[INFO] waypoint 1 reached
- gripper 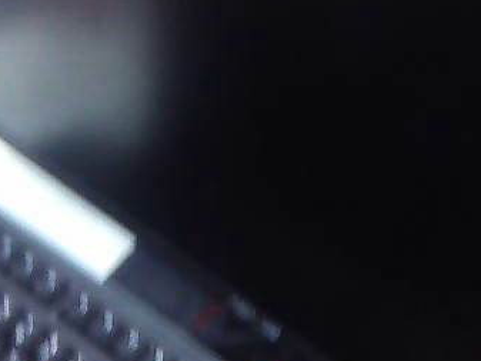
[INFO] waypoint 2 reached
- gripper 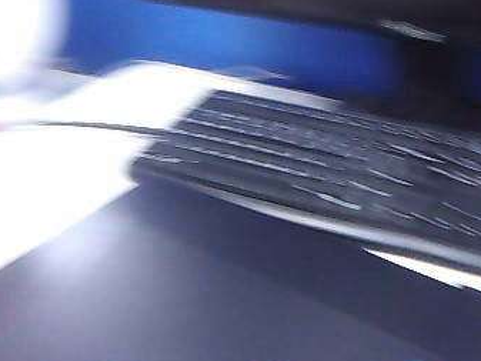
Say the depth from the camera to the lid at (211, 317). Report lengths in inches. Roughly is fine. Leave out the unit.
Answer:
17
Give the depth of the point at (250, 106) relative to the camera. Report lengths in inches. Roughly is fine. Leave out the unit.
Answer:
26
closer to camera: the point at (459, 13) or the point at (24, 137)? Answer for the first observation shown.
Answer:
point at (459, 13)
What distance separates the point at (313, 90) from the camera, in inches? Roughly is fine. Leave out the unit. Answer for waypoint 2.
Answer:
30
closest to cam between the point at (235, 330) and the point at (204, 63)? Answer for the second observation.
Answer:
point at (235, 330)
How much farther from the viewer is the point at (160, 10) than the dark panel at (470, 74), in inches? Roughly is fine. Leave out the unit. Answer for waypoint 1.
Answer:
2
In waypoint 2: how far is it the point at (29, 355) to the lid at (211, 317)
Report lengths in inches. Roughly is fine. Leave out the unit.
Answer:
4
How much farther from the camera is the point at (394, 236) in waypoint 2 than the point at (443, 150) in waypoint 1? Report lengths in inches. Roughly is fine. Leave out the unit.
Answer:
13
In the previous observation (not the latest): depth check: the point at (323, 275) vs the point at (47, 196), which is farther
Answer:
point at (47, 196)
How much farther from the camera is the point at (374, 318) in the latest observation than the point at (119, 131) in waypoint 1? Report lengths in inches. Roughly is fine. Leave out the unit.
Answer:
5
